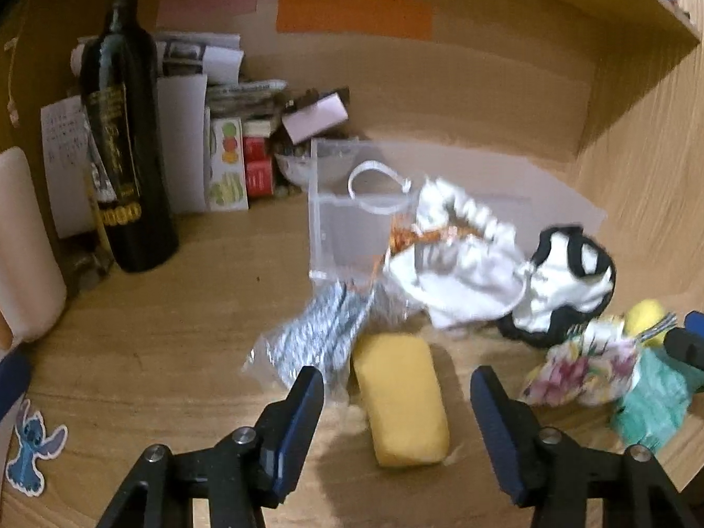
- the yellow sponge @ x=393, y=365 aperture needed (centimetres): 3.5
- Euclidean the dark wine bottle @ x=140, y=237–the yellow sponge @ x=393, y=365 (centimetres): 23.9
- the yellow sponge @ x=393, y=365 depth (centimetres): 14.8
